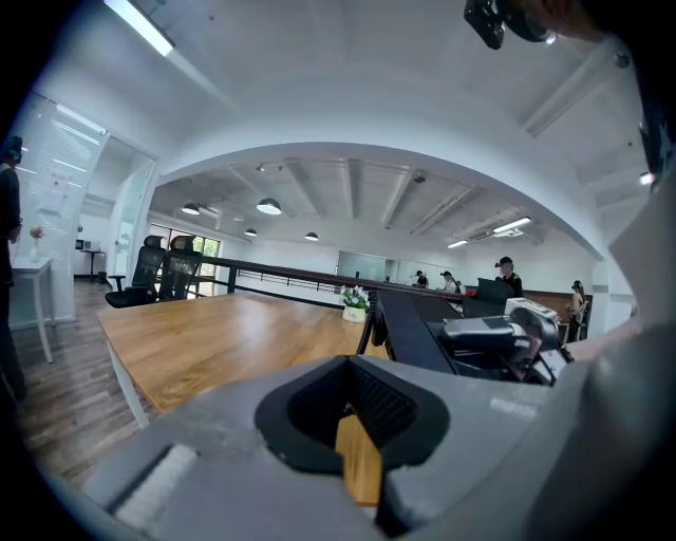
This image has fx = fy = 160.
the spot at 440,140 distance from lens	111.4 centimeters
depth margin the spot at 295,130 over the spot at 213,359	96.9 centimeters
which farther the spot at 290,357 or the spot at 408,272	the spot at 408,272
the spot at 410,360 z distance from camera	12.7 centimeters
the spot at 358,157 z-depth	138.1 centimeters
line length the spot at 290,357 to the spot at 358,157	172.1 centimeters
